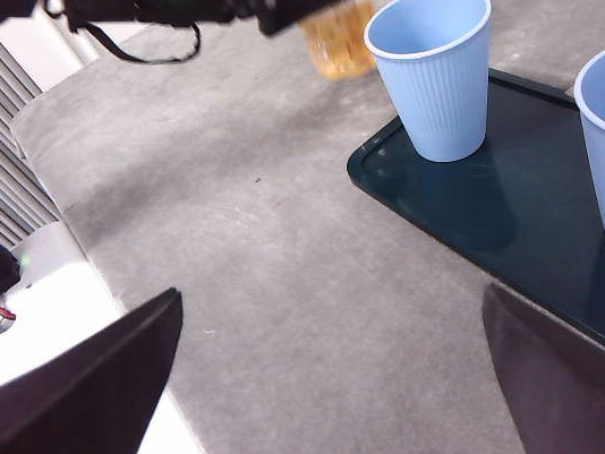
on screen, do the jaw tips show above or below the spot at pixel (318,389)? In the 2D image, the jaw tips are above the spot at pixel (318,389).
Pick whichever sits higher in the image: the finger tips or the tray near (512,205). The tray near (512,205) is higher in the image.
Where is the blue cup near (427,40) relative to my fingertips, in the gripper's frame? Shift 7.0 cm right, 3.2 cm up and 28.4 cm forward.
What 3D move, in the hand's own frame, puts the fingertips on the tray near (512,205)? The hand-frame displacement from the fingertips to the tray near (512,205) is 12.1 cm right, 6.8 cm down and 21.1 cm forward.
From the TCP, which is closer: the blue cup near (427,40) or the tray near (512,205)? Go with the tray.
